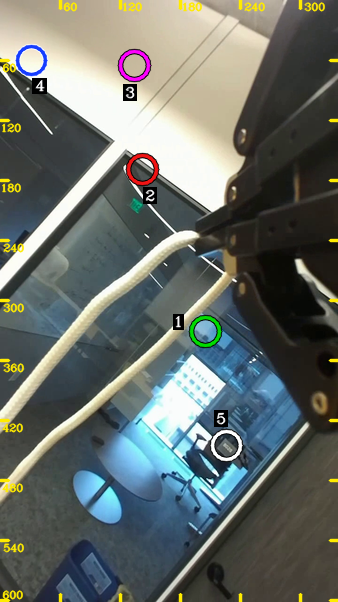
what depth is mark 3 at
7.9 ft
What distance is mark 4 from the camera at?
8.5 ft
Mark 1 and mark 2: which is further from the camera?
mark 1
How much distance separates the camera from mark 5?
6.7 ft
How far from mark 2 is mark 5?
6.1 ft
